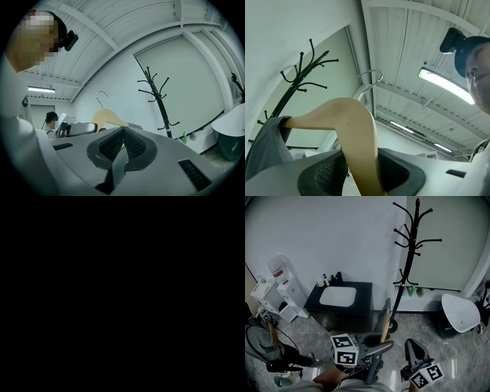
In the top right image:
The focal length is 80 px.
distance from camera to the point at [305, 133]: 1.151m.
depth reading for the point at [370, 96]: 2.839m.
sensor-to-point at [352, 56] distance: 1.578m.
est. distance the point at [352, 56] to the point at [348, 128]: 1.737m.
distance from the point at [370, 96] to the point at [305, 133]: 2.148m.
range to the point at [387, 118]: 3.883m.
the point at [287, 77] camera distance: 0.657m.
